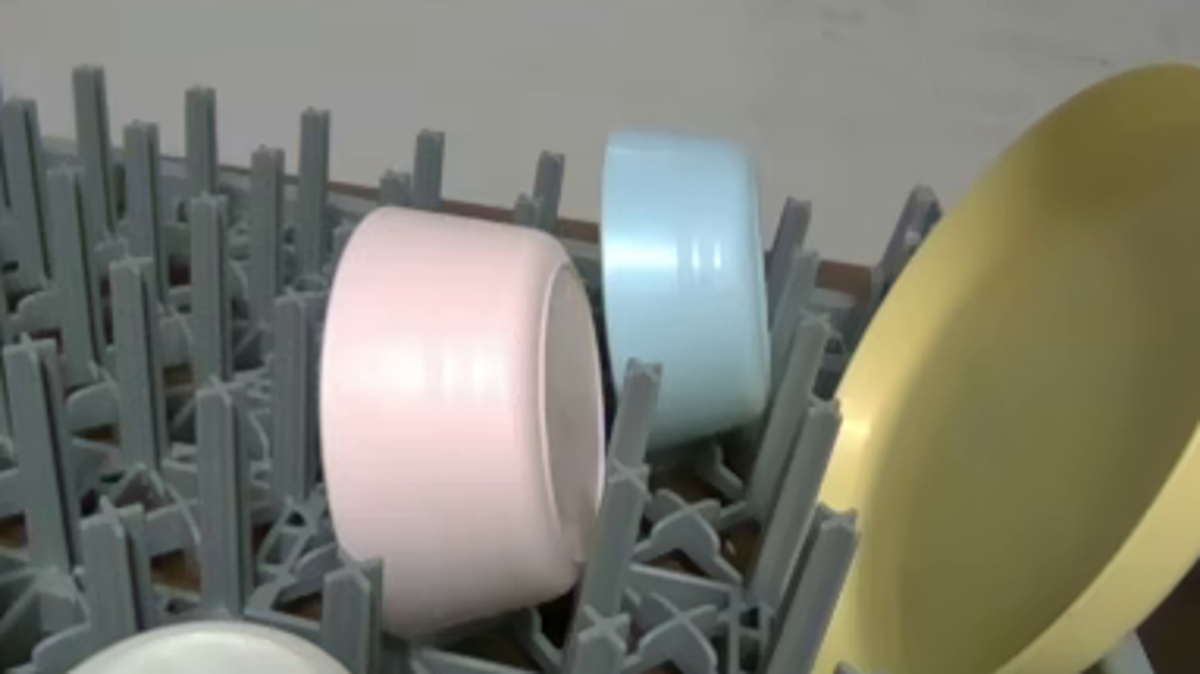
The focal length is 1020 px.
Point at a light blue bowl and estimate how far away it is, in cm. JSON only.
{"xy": [684, 255], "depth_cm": 31.6}
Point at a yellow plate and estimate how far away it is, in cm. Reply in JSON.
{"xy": [1066, 380], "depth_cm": 27.6}
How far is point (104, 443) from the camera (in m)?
0.370
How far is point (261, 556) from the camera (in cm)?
31.8
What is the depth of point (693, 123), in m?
0.581
